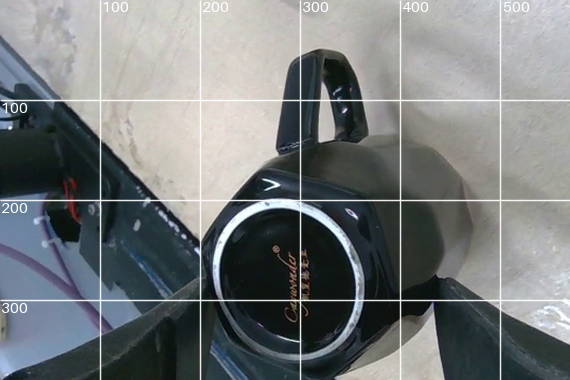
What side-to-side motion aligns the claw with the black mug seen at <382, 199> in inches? 0.6 inches to the right
